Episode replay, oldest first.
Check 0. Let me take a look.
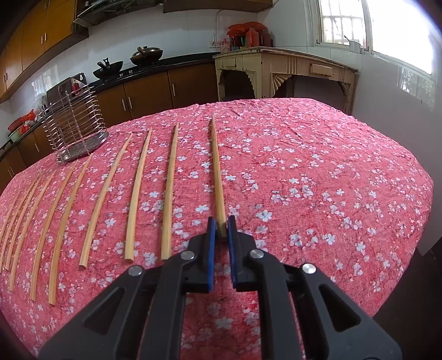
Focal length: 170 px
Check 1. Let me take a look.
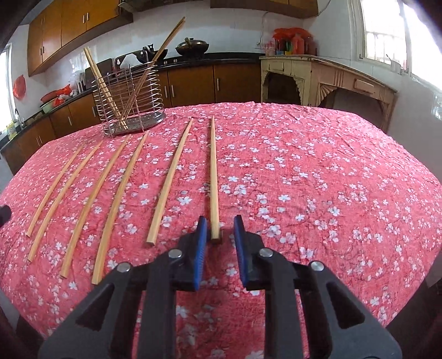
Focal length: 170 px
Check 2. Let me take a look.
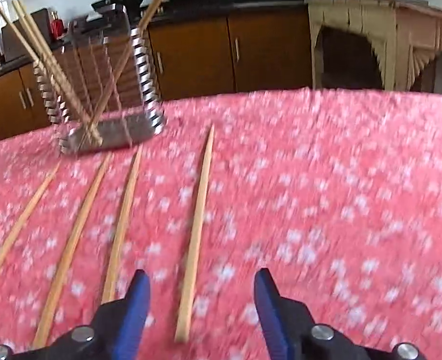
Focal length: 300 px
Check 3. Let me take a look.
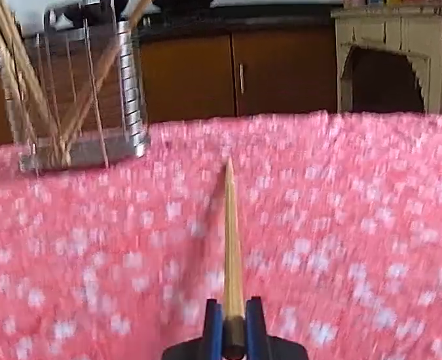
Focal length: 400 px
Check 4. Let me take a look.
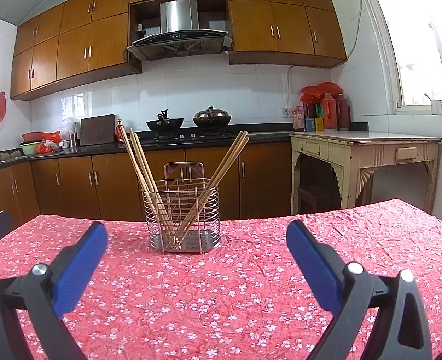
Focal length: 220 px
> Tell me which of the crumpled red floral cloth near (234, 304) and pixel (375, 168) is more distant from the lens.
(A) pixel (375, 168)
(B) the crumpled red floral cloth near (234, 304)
(A)
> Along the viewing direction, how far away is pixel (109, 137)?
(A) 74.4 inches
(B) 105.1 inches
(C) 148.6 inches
(A)
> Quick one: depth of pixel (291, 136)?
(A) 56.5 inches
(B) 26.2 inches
(A)
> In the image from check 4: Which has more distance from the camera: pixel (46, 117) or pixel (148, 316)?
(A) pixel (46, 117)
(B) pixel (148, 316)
(A)
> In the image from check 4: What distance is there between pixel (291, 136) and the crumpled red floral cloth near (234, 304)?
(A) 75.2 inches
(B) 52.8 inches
(B)
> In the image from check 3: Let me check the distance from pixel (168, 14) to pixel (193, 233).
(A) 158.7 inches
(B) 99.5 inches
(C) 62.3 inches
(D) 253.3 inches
(C)
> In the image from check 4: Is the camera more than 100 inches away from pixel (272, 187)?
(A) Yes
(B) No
(B)
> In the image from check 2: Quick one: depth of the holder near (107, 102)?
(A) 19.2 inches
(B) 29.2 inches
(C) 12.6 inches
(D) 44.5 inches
(C)
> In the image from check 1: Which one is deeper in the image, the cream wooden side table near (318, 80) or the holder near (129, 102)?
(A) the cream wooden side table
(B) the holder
(A)
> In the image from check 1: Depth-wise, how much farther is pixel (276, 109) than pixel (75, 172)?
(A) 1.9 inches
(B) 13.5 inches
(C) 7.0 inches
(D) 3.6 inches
(C)
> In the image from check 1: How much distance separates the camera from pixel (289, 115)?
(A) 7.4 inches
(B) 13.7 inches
(B)
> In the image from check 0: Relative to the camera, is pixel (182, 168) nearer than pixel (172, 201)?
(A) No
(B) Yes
(A)
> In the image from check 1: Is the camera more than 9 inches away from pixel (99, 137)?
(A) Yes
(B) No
(A)
